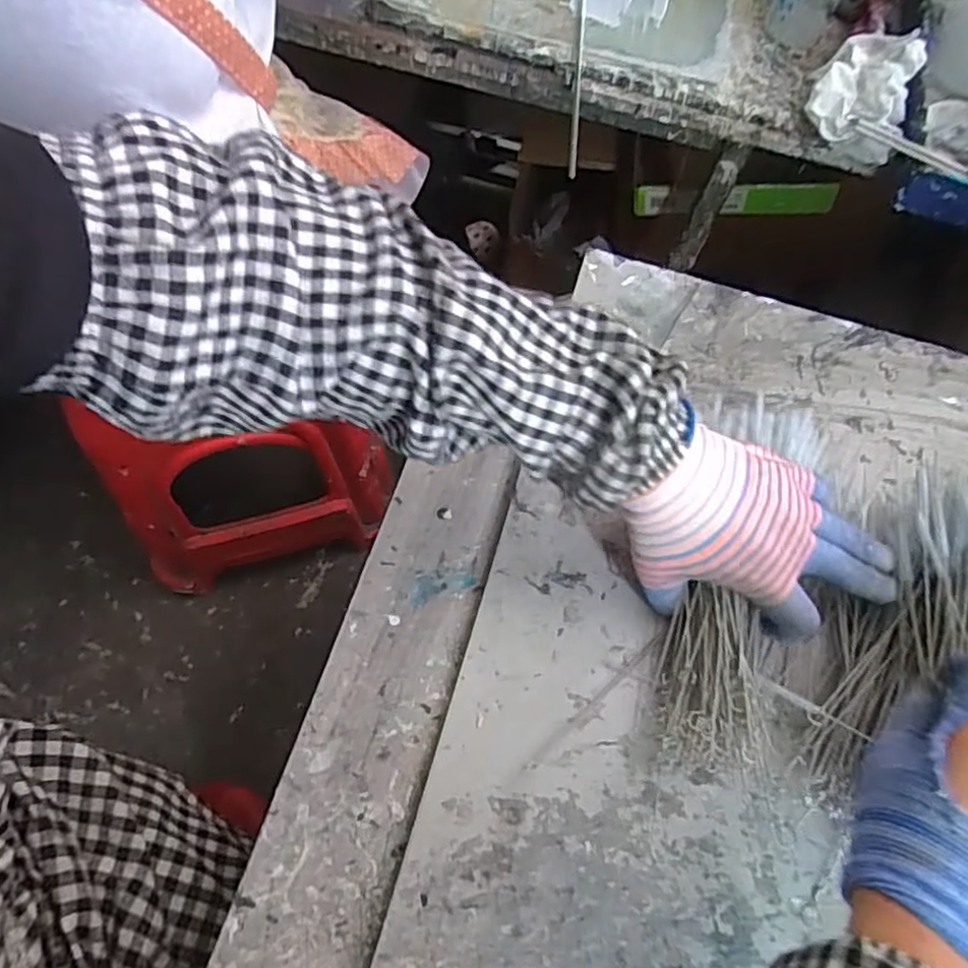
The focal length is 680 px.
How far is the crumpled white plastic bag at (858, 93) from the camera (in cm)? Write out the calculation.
Edge pixels: (917, 29), (866, 165)
Actual size ~ 14.0 cm
Apparent size = sqrt((917 - 866)**2 + (165 - 29)**2) = 145 px
Depth = focal length * actual size / apparent size = 680 * 14.0 / 145 = 65.7 cm
